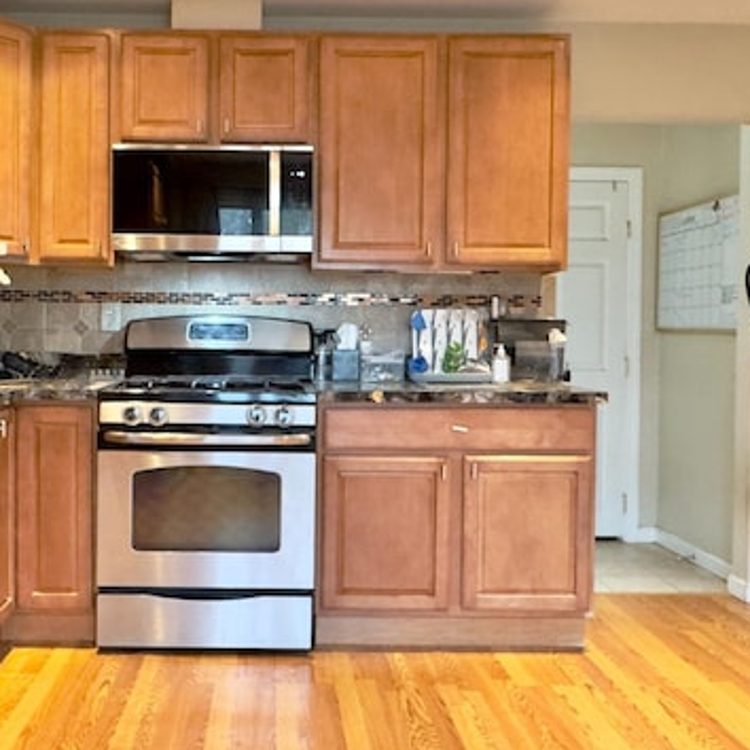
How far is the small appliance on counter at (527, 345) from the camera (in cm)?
362.1
